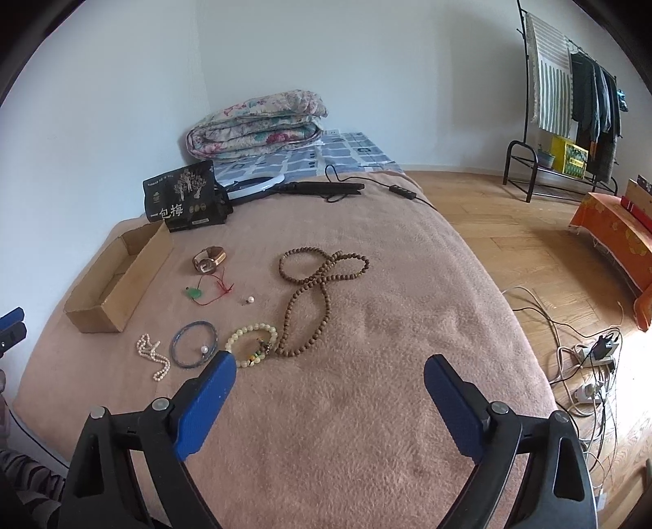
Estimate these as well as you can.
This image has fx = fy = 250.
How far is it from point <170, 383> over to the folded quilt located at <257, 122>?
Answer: Straight-line distance, point <170, 383> to the folded quilt located at <257, 122>: 123.6 centimeters.
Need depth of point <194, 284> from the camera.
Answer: The depth of point <194, 284> is 36.7 centimeters.
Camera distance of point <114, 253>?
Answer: The camera depth at point <114, 253> is 43.3 centimeters.
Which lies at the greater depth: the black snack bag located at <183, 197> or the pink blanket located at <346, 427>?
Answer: Given the black snack bag located at <183, 197> and the pink blanket located at <346, 427>, the farther one from the lens is the black snack bag.
